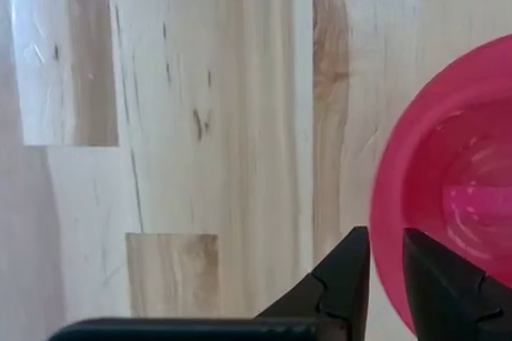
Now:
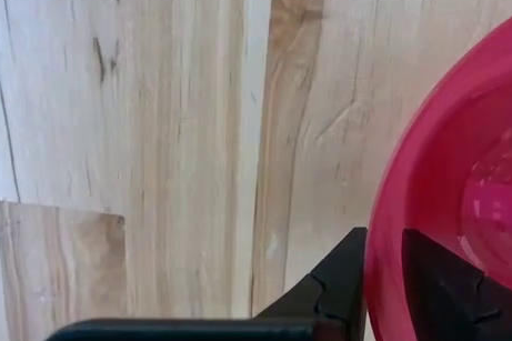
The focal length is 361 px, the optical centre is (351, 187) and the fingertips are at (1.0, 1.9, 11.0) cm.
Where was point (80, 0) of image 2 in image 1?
[185, 87]
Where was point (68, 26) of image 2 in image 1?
[177, 105]
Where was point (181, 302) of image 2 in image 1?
[261, 298]
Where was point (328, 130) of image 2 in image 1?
[361, 153]
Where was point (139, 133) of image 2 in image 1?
[226, 172]
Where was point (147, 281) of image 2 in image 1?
[235, 283]
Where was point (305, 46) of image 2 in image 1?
[339, 96]
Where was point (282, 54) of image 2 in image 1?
[324, 105]
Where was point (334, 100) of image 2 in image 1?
[363, 131]
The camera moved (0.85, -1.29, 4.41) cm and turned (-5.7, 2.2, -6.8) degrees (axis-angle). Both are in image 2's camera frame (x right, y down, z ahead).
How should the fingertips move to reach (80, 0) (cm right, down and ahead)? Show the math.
Match in image 1: (185, 87)
Lens distortion: small
With the camera's turn undone = (185, 87) rotated by (5.7, -2.2, 6.8) degrees = (177, 24)
Shift in x = 177 - 80 = 97 px
Pixels from centre = 177 - 351 = -174 px
Depth = (focal length * move right - pixels from centre * move ahead) / shift = (361 * 0.85 - (-174) * 4.41) / 97 = (306.85 - (-767.34)) / 97 = 1074.19 / 97 = 11.1 cm
Right of the camera: about -8.5 cm
Down from the camera: about -5.9 cm
From the fingertips = (right, down, depth) - fingertips = (-8.5, -5.9, 11.1) - (1.0, 1.9, 11.0) = (-9.5, -7.8, 0.1) cm
Between the fingers? no
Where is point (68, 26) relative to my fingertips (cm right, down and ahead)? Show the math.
Match in image 1: (177, 105)
Lens distortion: small
With the camera's turn undone = (177, 105) rotated by (5.7, -2.2, 6.8) degrees = (168, 42)
Shift in x = 168 - 68 = 100 px
Pixels from centre = 168 - 351 = -183 px
Depth = (focal length * move right - pixels from centre * move ahead) / shift = (361 * 0.85 - (-183) * 4.41) / 100 = (306.85 - (-807.03)) / 100 = 1113.88 / 100 = 11.1 cm
Right of the camera = (x - centre x) * depth / focal length = (68 - 351) * 11.1 / 361 = -8.7 cm
Down from the camera = (y - centre y) * depth / focal length = (26 - 187) * 11.1 / 361 = -5.0 cm
From the fingertips = (right, down, depth) - fingertips = (-8.7, -5.0, 11.1) - (1.0, 1.9, 11.0) = (-9.7, -6.9, 0.1) cm
Between the fingers? no
